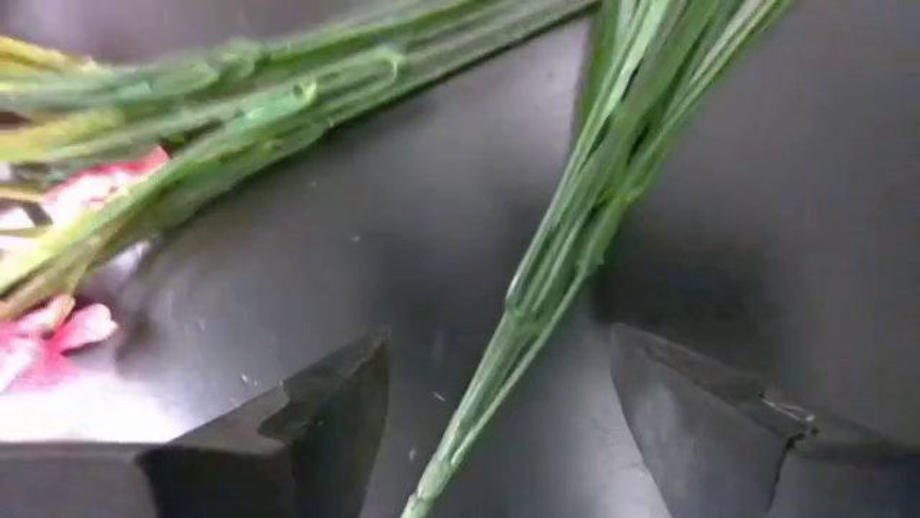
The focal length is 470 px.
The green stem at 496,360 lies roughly 0.7 inches from the fingertips.
